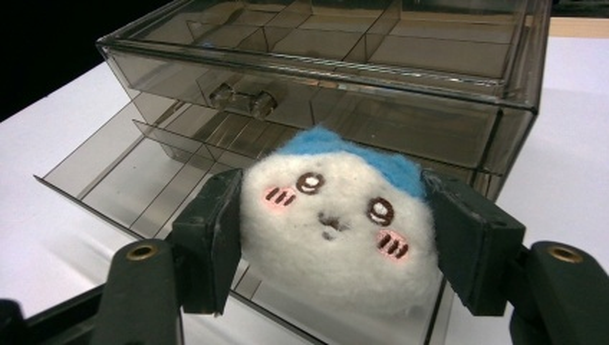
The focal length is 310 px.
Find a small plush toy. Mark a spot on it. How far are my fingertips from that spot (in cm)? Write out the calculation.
Where the fingertips would meet: pixel (328, 190), depth ≈ 11.2 cm
Small plush toy: pixel (336, 222), depth ≈ 7.1 cm
Forward = object depth − fingertip depth = 7.1 − 11.2 = -4.1 cm
Right of the fingertips ≈ -0.1 cm
Down from the fingertips ≈ 0.5 cm
Straight-line distance = √(forward² + right² + down²) = √((-4.1)² + (-0.1)² + 0.5²) = 4.1 cm
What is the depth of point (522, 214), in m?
0.181
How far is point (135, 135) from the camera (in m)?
0.220
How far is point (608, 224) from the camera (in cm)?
16.9
